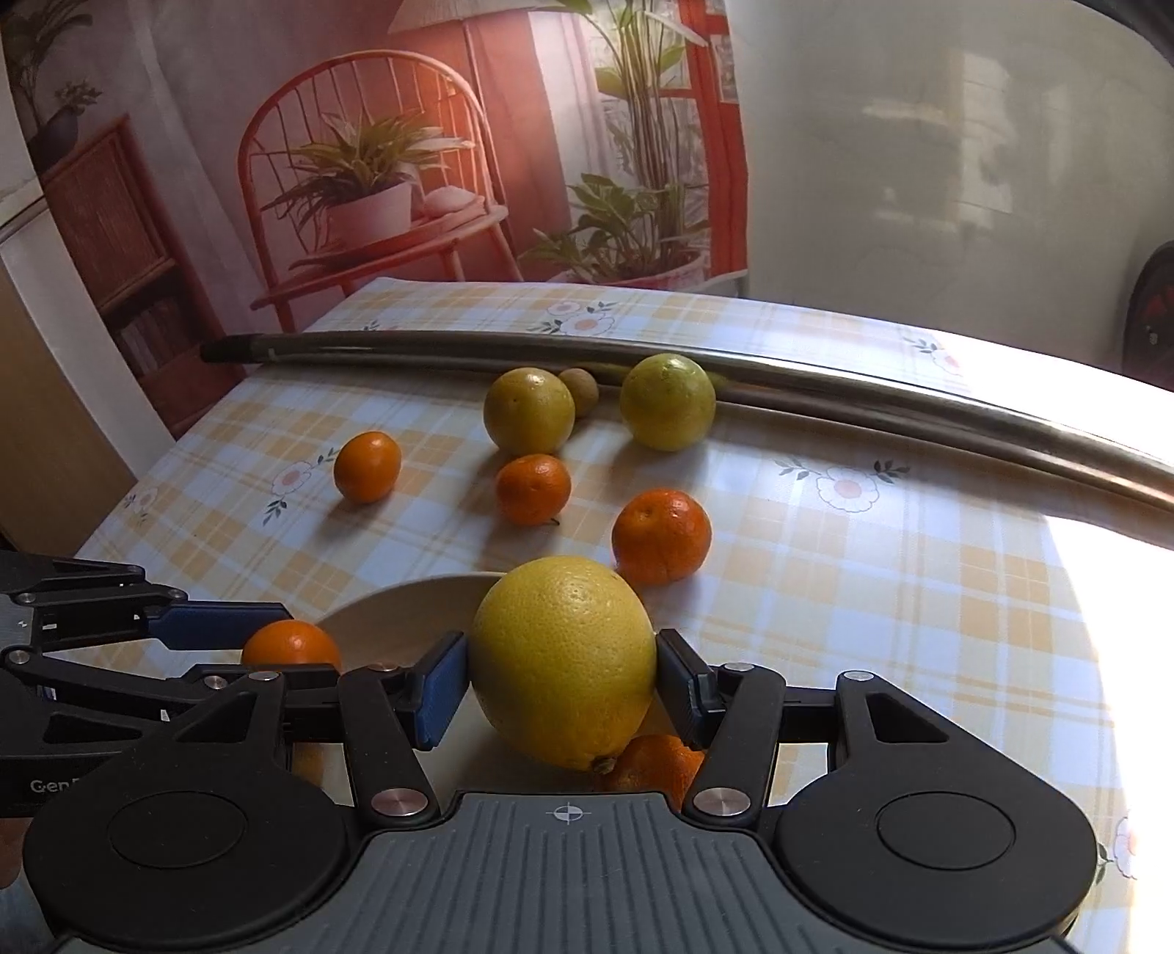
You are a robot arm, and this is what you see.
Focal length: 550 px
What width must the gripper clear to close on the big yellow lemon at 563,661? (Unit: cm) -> Approx. 4.4 cm
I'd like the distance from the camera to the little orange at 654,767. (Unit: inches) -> Approx. 4.9 in
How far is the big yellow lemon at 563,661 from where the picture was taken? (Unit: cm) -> Approx. 11.5 cm
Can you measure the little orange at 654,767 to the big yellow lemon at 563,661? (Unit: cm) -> Approx. 4.0 cm
